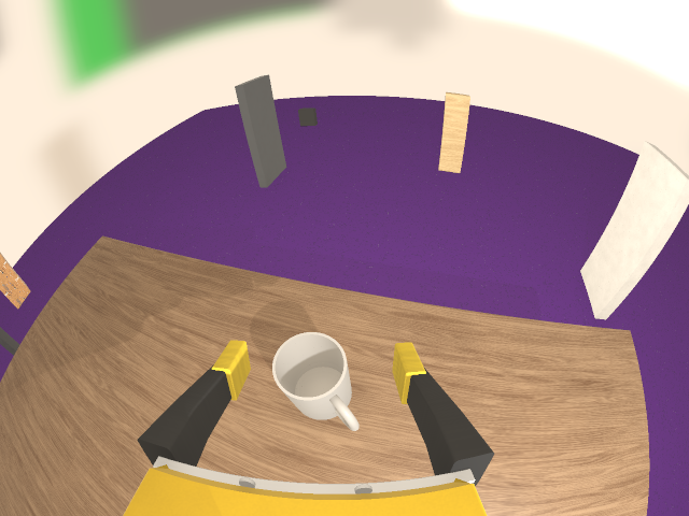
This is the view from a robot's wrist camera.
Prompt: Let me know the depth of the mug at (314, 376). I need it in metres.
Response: 0.340 meters.

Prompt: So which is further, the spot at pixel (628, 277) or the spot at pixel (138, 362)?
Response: The spot at pixel (628, 277), I'd say.

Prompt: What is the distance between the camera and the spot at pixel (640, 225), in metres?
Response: It's about 0.707 meters away.

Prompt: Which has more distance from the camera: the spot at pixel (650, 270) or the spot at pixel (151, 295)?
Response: The spot at pixel (650, 270).

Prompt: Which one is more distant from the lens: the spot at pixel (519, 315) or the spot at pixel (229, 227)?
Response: My answer is the spot at pixel (229, 227).

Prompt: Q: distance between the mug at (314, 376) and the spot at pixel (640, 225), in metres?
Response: 1.386 meters

